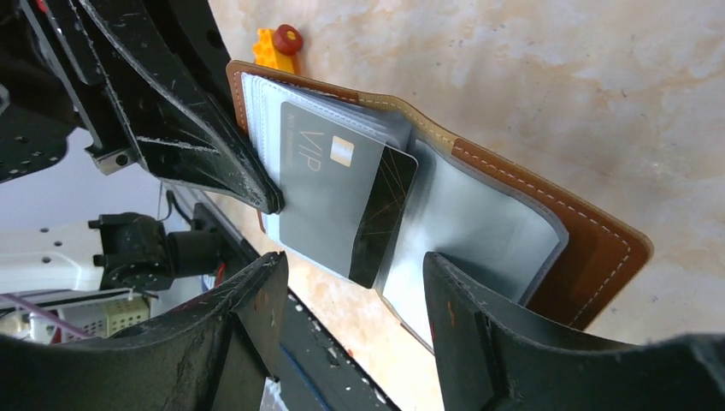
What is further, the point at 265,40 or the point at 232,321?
the point at 265,40

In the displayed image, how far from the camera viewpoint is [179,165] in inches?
7.66

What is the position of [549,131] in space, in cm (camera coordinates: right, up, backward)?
(10.1, 4.1, -19.9)

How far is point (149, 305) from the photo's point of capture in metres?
0.84

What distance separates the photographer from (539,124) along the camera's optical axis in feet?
0.67

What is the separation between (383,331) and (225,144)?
0.20 metres

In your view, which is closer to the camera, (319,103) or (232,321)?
(232,321)

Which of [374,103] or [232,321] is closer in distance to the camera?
[232,321]

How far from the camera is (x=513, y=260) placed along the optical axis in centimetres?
11.6

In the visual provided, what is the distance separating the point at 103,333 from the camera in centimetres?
79.2

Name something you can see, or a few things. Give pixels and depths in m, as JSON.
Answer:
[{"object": "grey card marked VIP", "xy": [321, 184], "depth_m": 0.150}]

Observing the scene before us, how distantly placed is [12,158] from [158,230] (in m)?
0.23

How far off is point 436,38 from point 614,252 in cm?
19.7

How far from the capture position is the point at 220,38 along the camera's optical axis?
175 mm

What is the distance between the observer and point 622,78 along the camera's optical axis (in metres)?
0.17

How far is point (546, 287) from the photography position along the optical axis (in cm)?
11.7

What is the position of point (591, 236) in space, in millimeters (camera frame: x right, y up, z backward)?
(64, -8, -103)

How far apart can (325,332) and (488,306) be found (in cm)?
29.2
